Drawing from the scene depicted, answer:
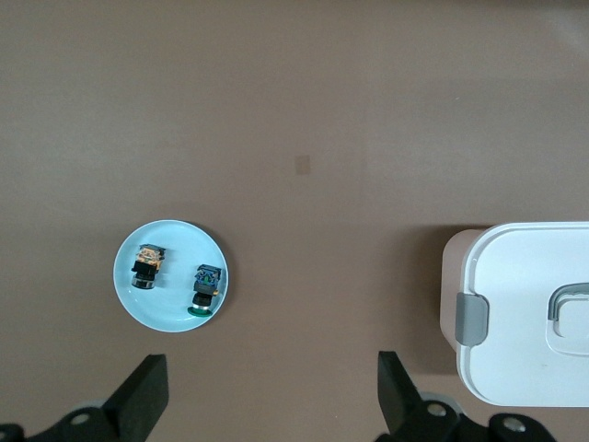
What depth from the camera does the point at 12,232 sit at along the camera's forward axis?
0.58 meters

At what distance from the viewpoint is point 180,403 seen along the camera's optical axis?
1.997 feet

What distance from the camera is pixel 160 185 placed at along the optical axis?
22.55 inches

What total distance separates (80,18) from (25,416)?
66.4 centimetres

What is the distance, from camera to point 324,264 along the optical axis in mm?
586

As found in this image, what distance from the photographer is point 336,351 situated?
0.60 meters

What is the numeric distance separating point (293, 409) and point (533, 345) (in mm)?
384

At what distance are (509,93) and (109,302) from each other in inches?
28.82

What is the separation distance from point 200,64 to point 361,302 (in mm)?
460

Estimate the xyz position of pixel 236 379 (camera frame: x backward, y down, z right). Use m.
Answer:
(-0.605, 0.264, -0.104)

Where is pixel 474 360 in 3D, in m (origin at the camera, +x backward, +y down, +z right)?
(-0.441, 0.169, 0.220)

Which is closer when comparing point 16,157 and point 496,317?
point 496,317

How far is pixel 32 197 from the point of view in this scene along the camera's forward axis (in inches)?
22.60

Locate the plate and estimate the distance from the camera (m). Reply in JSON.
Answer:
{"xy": [176, 314], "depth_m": 0.588}

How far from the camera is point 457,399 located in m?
0.61

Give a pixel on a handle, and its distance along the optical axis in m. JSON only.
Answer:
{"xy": [554, 302], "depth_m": 0.434}

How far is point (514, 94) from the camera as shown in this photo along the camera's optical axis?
1.836ft

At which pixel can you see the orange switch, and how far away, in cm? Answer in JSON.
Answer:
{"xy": [148, 265], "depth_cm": 55.7}

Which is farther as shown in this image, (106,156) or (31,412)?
(31,412)

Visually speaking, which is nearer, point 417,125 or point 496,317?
point 496,317
